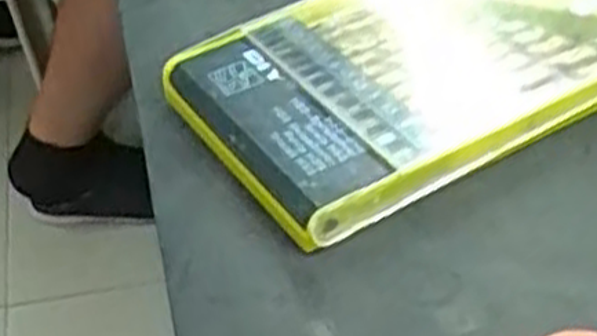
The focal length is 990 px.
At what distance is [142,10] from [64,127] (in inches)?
35.66

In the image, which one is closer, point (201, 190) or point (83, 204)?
point (201, 190)

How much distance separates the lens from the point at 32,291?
3.869 ft

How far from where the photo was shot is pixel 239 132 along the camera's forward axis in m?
0.248

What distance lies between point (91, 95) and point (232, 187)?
928 mm

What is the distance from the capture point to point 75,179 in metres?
1.219

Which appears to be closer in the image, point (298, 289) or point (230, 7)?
point (298, 289)

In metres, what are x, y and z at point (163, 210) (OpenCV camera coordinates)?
(-0.034, 0.011, 0.251)

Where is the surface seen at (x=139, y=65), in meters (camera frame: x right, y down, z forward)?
(-0.048, -0.031, 0.298)

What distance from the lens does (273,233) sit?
0.766 feet

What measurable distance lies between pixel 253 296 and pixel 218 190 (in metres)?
0.034

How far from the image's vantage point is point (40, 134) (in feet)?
3.906

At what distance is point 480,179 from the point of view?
245 millimetres

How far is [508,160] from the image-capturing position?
0.821 feet

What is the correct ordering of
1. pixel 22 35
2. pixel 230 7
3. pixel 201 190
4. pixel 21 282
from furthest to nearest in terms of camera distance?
pixel 22 35
pixel 21 282
pixel 230 7
pixel 201 190

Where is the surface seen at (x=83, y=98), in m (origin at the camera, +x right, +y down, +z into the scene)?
(-0.251, -0.081, 1.144)

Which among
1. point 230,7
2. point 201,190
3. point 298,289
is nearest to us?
point 298,289

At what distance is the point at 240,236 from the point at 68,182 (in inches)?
40.35

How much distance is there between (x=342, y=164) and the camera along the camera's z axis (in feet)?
0.770

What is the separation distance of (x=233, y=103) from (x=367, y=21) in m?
0.052

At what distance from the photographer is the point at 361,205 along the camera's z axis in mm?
229

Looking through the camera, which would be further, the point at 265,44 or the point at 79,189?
the point at 79,189

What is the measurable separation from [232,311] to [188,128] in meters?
0.060
